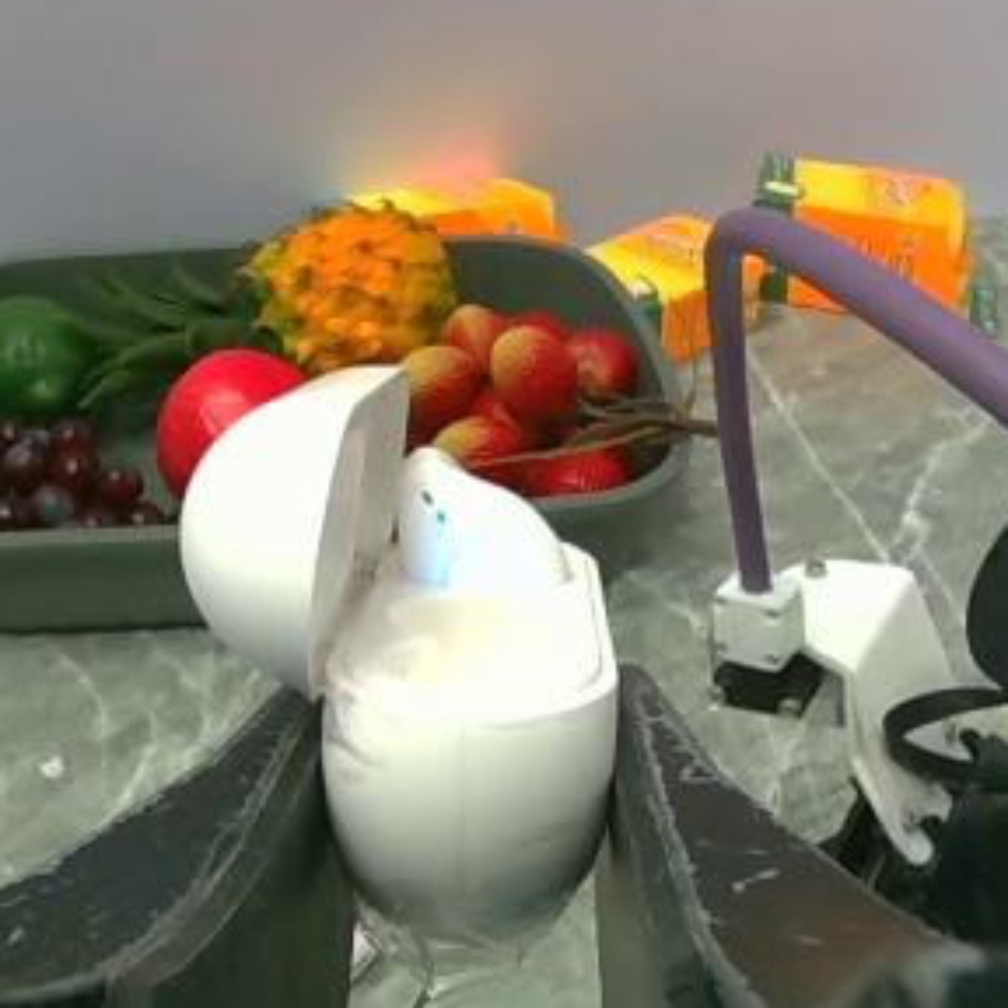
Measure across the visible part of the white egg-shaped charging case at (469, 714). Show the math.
Physical size ≈ 4.7 cm
Endpoints: (286, 395), (572, 893)
Size in the image = √((572 - 286)² + (893 - 395)²) = 574 px
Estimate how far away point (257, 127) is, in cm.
74.8
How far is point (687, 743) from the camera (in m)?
0.115
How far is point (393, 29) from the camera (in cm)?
74.7
